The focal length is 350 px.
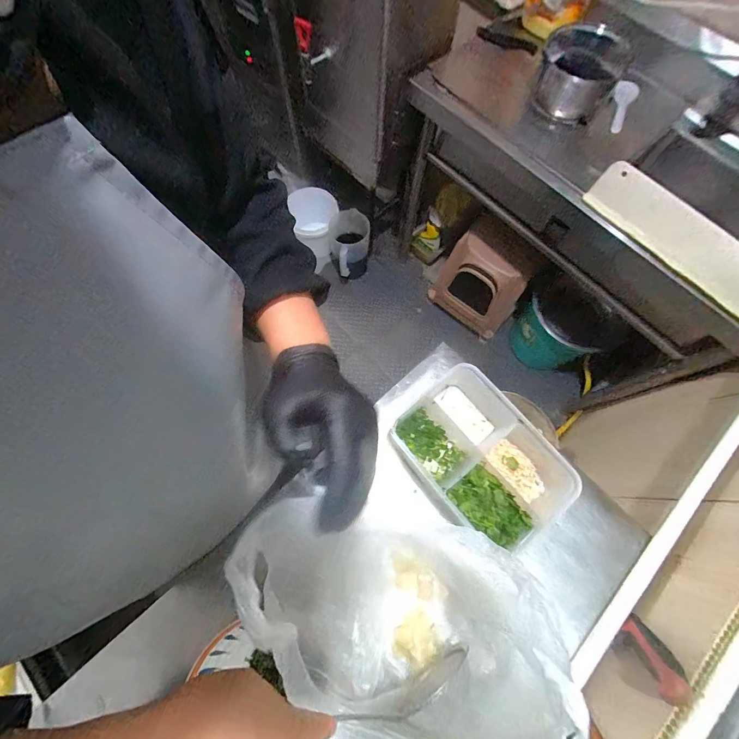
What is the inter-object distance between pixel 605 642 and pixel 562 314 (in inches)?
34.05

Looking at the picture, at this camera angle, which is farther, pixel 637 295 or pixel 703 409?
pixel 637 295

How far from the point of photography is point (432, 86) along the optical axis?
0.779 metres

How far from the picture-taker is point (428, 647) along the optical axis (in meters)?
0.433

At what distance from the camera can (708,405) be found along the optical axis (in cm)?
73.7

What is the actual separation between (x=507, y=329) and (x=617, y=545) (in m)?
0.899

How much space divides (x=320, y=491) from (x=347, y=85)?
1.037 m

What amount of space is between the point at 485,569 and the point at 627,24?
3.455 ft

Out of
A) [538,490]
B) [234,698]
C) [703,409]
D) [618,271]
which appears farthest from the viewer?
[618,271]

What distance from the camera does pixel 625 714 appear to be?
0.371 metres

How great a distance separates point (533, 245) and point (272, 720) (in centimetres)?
106.8

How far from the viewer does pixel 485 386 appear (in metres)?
0.482

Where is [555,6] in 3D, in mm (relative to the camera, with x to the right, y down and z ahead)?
(381, -742, 710)

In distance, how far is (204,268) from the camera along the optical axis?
18.5cm

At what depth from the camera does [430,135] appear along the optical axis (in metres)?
0.932

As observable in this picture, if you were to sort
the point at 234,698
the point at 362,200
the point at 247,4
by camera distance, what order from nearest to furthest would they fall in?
the point at 234,698
the point at 247,4
the point at 362,200

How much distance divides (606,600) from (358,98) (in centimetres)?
116.2

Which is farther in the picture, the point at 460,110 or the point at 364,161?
the point at 364,161

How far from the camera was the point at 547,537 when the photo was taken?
0.482 meters

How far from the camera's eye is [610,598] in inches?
18.39

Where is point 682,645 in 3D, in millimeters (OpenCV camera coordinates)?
(354, 312, 393)

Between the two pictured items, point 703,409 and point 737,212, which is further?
point 737,212

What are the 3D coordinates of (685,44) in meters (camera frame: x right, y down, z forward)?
(0.642, -0.660, 0.705)
